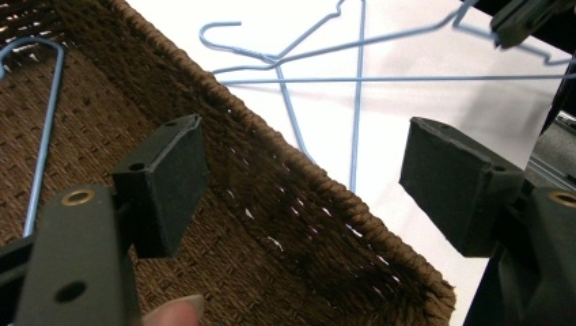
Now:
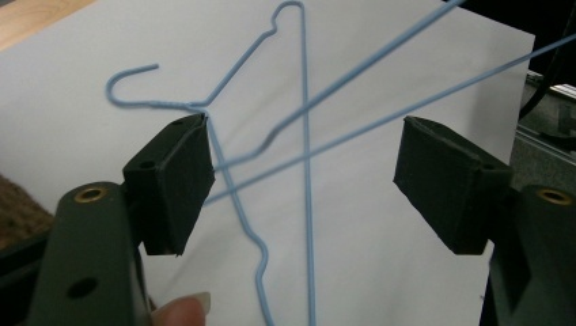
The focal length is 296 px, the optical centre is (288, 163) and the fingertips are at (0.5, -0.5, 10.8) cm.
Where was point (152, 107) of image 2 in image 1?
[235, 52]
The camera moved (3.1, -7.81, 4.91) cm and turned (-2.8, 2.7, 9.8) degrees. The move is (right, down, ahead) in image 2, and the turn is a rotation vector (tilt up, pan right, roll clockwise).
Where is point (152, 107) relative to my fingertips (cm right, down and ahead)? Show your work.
Match in image 1: (235, 52)
Lens distortion: small
Corrected for the turn = (235, 52) rotated by (2.8, -2.7, -9.8) degrees = (199, 46)
Disparity in y = 46 - 107 = -61 px
Pixels from centre = 46 - 163 = -117 px
Depth = (focal length * move down - pixels from centre * move ahead) / disparity = (296 * (-7.81) - (-117) * 4.91) / (-61) = (-2311.76 - (-574.47)) / (-61) = -1737.29 / (-61) = 28.5 cm
Right of the camera = (x - centre x) * depth / focal length = (152 - 288) * 28.5 / 296 = -13.1 cm
Down from the camera = (y - centre y) * depth / focal length = (107 - 163) * 28.5 / 296 = -5.4 cm
From the fingertips = (right, down, depth) - fingertips = (-13.1, -5.4, 28.5) - (0.5, -0.5, 10.8) = (-13.6, -4.9, 17.7) cm
If I closed now, would that point be between the fingertips? no
